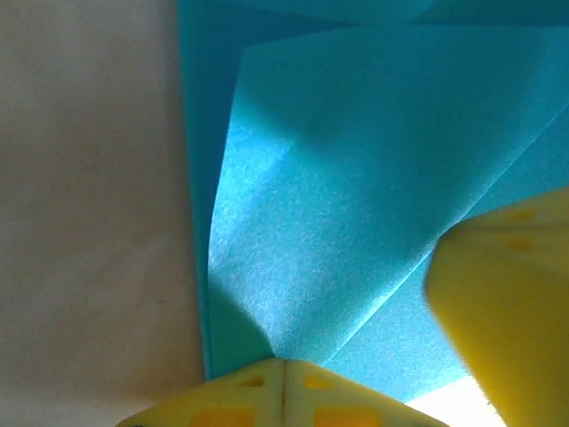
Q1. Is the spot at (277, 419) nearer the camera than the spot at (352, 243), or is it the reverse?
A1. Should be the spot at (277, 419).

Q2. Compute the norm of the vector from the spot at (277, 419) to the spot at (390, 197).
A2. I'd say 4.5 centimetres.

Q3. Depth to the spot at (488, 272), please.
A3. Maybe 6.9 centimetres.

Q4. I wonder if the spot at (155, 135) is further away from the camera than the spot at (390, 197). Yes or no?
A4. no

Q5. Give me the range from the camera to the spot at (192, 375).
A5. Roughly 8.2 centimetres from the viewpoint.

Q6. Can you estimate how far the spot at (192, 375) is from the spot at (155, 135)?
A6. About 4.7 centimetres.

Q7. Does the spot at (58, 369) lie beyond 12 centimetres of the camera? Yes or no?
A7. no

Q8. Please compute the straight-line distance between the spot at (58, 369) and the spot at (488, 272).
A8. roughly 7.1 centimetres

